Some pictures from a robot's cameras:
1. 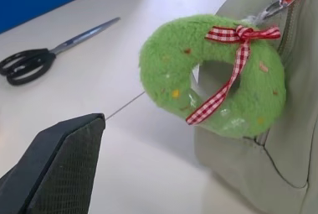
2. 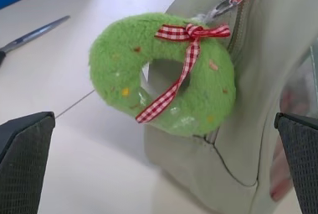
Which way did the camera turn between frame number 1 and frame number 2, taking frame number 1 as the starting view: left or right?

Right.

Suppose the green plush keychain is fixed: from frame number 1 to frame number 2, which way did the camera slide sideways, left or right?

Right.

